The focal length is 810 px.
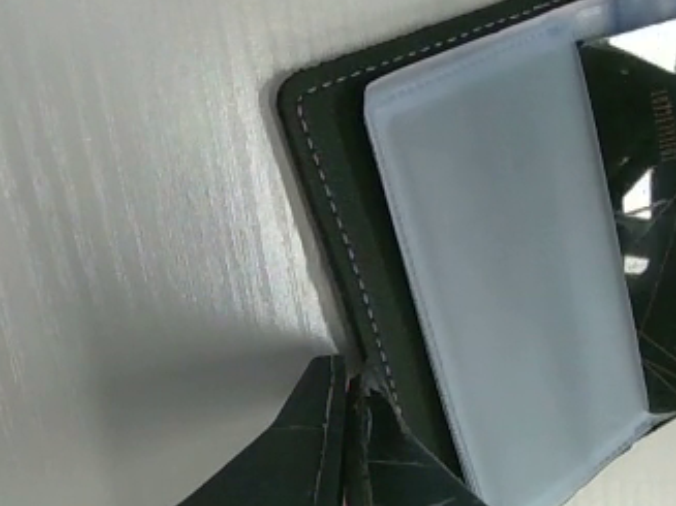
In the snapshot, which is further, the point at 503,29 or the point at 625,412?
the point at 625,412

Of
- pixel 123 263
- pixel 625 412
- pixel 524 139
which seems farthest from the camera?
pixel 625 412

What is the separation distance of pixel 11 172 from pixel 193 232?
30 mm

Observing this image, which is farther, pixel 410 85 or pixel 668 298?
pixel 668 298

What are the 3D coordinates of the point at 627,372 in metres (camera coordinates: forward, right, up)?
(0.173, 0.063, -0.026)

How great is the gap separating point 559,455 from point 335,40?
3.79 inches

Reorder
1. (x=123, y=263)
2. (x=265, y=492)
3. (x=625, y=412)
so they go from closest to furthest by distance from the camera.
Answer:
(x=265, y=492) < (x=123, y=263) < (x=625, y=412)

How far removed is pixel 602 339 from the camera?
169 millimetres

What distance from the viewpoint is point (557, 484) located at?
0.17 meters

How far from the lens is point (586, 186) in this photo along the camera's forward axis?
162 mm

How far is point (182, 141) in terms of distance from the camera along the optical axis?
0.13 metres

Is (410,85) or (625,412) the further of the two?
(625,412)

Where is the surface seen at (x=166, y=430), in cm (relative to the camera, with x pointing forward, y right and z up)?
(13.8, -3.0, -3.1)

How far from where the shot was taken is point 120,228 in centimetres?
13.0

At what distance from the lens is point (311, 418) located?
0.11 m

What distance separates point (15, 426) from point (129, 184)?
43mm

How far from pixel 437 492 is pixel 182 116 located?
0.247 feet

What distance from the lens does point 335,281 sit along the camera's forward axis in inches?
5.81

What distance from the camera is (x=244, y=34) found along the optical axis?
0.441 ft

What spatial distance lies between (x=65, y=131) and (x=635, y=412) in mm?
131

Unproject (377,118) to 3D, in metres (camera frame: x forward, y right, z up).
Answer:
(0.140, 0.007, 0.023)

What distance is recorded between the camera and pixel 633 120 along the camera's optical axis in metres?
0.16

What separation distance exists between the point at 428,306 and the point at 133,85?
0.214 feet
